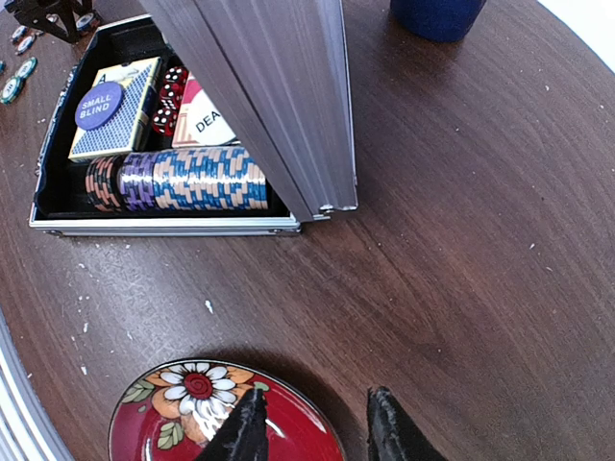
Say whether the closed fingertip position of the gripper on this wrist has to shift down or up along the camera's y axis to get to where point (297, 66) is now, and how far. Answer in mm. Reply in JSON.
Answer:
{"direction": "up", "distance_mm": 89}

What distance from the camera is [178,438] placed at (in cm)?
16.8

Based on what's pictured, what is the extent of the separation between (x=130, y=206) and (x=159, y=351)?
0.315 feet

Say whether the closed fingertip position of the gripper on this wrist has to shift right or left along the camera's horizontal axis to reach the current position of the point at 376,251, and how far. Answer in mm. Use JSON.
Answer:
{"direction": "right", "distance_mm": 39}

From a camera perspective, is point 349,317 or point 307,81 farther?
point 349,317

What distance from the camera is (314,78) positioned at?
6.8cm

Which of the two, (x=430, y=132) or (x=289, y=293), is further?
(x=430, y=132)

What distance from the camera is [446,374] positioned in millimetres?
184

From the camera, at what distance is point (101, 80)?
0.22m

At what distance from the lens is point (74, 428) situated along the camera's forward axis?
0.17 metres

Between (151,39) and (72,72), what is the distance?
8.1 centimetres

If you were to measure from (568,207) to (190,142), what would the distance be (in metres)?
0.29

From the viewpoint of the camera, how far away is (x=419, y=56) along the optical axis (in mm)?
249

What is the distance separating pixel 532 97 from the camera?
0.788ft

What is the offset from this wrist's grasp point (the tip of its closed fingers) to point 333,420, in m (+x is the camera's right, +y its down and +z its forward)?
(0.012, 0.065, 0.086)

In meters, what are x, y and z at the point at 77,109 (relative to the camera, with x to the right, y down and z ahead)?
(-0.193, -0.097, 0.207)

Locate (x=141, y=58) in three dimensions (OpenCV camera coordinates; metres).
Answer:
(-0.160, -0.160, 0.249)

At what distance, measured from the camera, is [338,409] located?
0.591 ft

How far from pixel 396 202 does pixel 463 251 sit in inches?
2.27

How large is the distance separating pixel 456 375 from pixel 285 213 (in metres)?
0.15

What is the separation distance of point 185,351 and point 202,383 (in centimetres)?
2.6

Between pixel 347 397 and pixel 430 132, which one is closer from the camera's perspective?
pixel 347 397

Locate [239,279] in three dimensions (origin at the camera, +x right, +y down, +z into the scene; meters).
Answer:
(-0.046, 0.032, 0.202)

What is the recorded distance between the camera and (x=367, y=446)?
17.3 centimetres

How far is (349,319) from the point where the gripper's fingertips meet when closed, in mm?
105
